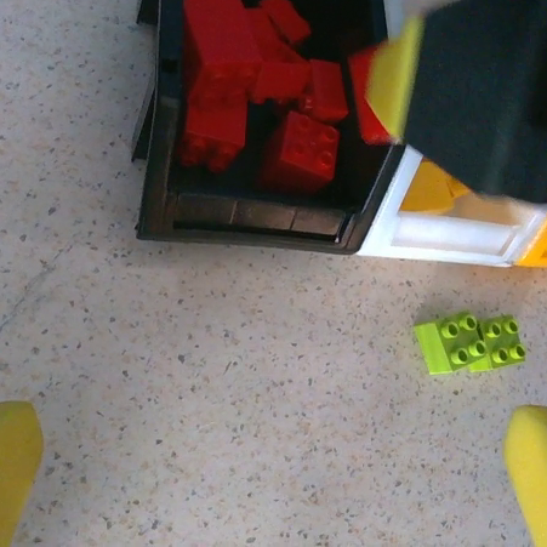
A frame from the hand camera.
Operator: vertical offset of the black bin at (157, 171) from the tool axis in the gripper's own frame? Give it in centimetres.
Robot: up 1.4 cm
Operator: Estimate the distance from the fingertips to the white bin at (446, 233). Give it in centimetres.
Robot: 21.6 cm
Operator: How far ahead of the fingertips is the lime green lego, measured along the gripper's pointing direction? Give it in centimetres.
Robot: 16.7 cm
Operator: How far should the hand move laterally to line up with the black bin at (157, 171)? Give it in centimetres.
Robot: left 4.9 cm
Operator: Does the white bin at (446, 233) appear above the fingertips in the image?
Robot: yes
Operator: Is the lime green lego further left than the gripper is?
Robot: no
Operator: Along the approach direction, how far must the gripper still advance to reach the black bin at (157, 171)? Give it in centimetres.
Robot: 12.5 cm
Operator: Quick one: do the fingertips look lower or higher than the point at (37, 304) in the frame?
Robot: lower
